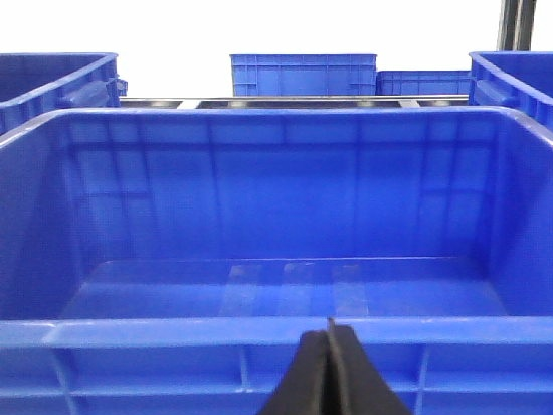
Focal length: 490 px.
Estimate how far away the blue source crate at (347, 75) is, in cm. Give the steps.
Physical size ≈ 42.6 cm
Edge pixels: (232, 75), (375, 75)
Size in pixels = 375 - 232 = 143 px
Distance from the camera = focal length × physical size / size in pixels = 490 × 42.6 / 143 = 146.0 cm
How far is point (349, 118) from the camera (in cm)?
45.6
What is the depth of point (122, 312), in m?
0.454
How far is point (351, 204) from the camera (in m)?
0.497
